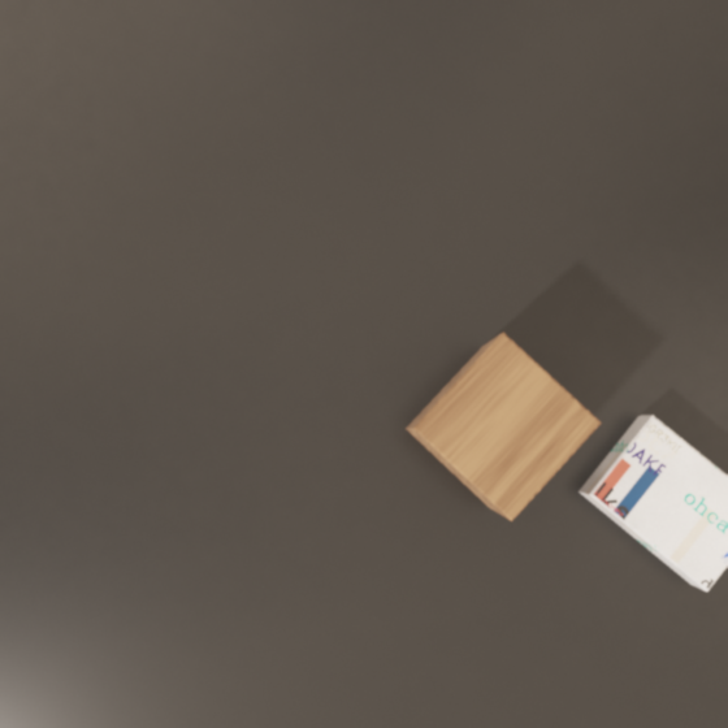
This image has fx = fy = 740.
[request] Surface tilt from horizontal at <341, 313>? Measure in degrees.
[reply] 0 deg
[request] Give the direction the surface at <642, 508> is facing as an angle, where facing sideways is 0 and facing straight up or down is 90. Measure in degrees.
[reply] 90 deg
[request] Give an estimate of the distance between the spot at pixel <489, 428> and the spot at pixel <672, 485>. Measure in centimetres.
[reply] 8.0cm
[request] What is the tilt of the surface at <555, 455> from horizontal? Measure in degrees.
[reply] 0 deg
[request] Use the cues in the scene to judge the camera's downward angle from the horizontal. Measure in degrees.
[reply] 85 deg
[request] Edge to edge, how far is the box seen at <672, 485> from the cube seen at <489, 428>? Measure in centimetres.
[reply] 2.0cm
